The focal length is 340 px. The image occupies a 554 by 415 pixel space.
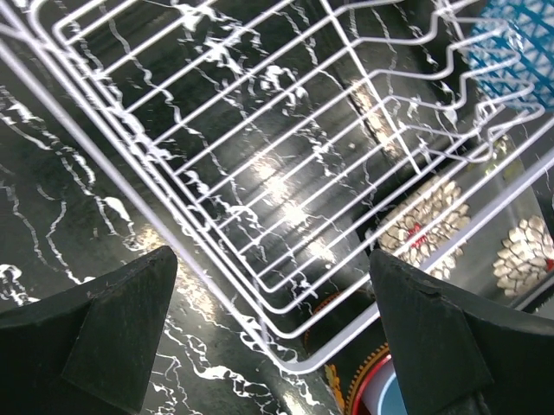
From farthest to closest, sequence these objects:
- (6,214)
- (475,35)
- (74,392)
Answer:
(475,35), (6,214), (74,392)

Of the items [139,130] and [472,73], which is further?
[472,73]

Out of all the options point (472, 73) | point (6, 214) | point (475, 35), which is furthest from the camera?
point (472, 73)

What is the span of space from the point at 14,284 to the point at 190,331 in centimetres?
15.4

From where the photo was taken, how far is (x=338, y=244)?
35.3cm

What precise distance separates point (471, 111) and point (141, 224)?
36.3 cm

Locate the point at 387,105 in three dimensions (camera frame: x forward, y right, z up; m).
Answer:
(0.342, 0.111, 0.107)

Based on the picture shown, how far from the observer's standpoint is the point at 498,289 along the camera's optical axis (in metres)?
0.417

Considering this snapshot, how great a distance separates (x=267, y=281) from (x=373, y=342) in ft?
0.380

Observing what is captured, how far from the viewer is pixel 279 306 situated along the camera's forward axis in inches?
13.63

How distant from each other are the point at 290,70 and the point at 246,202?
129 mm

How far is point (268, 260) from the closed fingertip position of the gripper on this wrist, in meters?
0.189

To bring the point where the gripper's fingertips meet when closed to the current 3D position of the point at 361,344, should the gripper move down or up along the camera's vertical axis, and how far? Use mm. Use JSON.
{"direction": "down", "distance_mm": 92}

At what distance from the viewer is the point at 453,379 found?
8.0 centimetres

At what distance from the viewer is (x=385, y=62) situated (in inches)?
13.14

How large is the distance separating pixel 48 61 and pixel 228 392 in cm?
34.1

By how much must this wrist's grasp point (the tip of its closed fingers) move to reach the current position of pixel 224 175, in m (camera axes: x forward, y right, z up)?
(0.161, -0.047, 0.051)

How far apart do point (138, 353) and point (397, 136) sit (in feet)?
1.051

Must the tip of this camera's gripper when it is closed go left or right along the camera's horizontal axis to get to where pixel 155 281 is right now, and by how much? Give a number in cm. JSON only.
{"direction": "left", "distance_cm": 4.3}

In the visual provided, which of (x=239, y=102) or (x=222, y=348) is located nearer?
(x=239, y=102)

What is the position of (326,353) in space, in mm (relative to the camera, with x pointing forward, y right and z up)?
(234, 34, -99)

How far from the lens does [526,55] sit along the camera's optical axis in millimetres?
296

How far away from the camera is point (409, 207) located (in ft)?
1.141

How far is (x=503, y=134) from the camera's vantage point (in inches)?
15.02

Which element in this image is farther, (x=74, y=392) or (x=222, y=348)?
(x=222, y=348)

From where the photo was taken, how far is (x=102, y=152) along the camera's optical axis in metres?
0.281

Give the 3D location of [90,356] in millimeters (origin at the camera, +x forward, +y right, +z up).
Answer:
(79, -45, -35)
